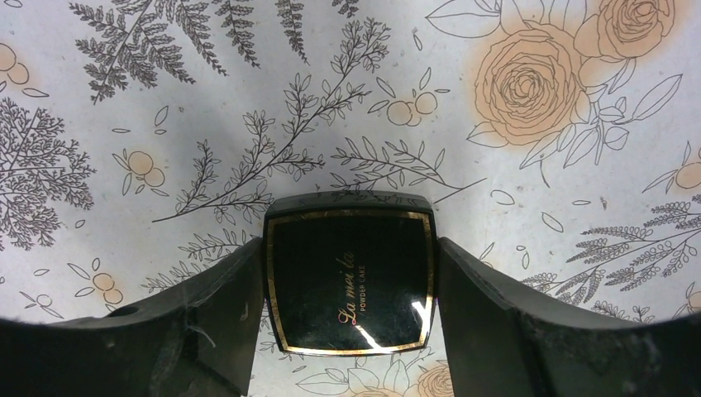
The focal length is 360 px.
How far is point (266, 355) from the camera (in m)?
0.17
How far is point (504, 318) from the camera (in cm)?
8.0
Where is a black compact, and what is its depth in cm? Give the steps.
Location: (349, 241)
Edges: (264, 273), (435, 273)
Apparent size = 435 - 264 = 171 px
True size ≈ 6.5 cm
Depth = focal length · true size / apparent size = 360 · 6.5 / 171 = 13.7 cm
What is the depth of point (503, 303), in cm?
8.1
